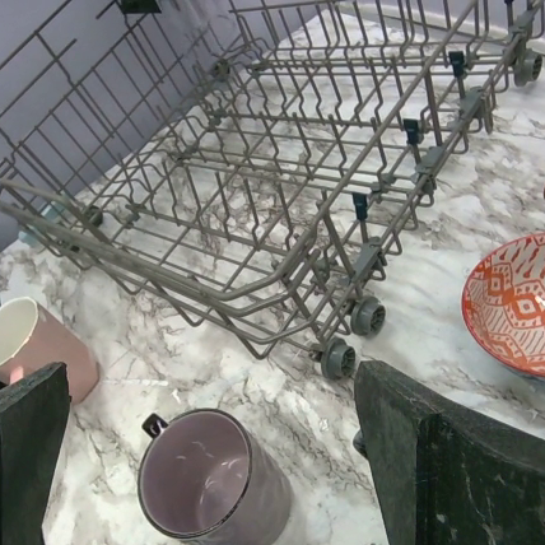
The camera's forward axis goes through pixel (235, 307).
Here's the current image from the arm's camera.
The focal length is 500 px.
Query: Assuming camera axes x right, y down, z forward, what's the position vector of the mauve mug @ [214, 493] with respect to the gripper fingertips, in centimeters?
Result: (-1.0, 13.4, 26.3)
